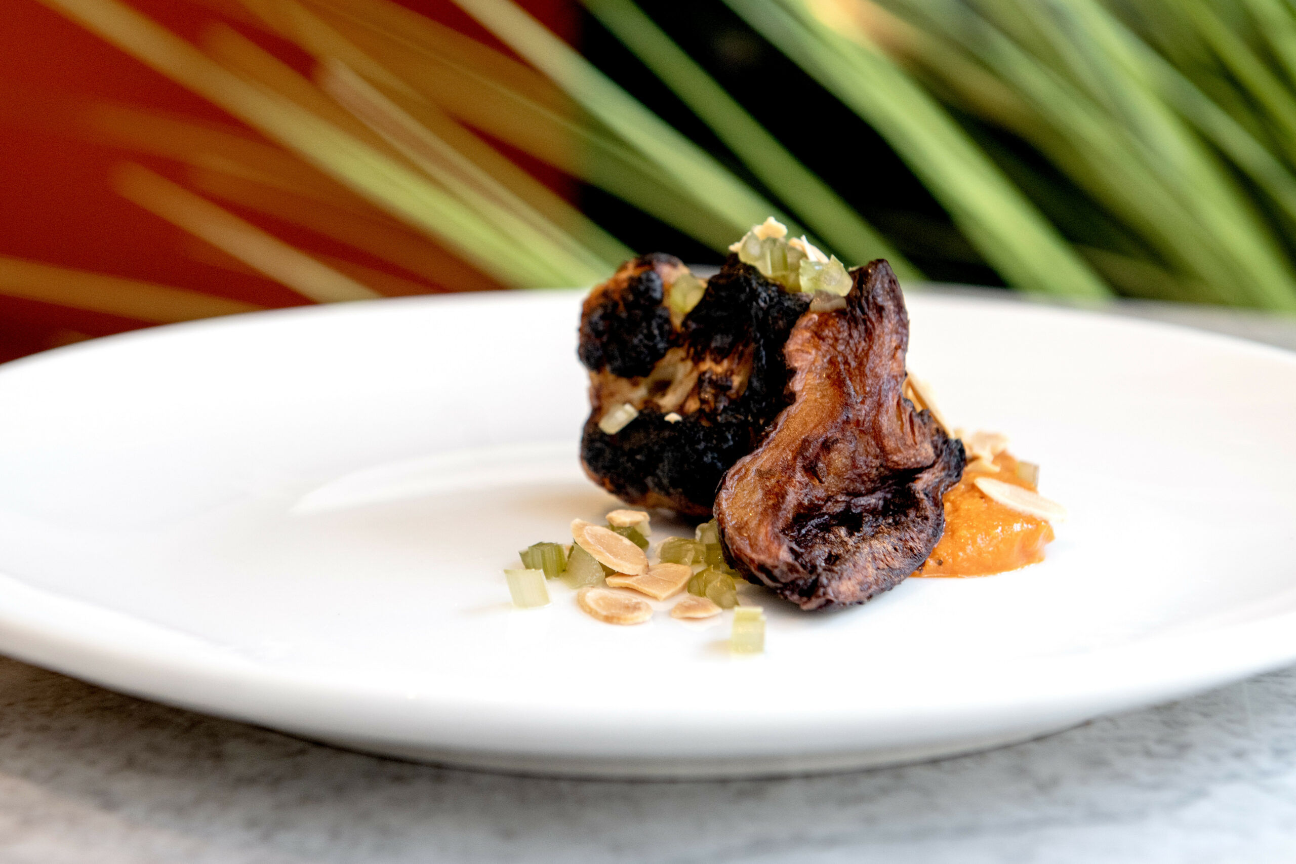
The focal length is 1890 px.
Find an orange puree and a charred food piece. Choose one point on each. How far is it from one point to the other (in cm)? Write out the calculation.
Orange puree: at (986, 530), depth ≈ 35.4 cm
Charred food piece: at (843, 462), depth ≈ 34.6 cm
Gap across the image ≈ 3.1 cm
Depth gap = 35.4 − 34.6 = 0.8 cm
Straight-line distance = √(gap across the image² + depth gap²) = √(3.1² + 0.8²) = 3.2 cm
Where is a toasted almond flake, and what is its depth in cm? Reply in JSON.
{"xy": [1021, 499], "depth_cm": 36.7}
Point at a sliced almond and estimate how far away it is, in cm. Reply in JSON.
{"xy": [656, 580], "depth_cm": 33.7}
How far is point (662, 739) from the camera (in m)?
0.257
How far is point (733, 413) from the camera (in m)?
0.363
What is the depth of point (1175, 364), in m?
0.456
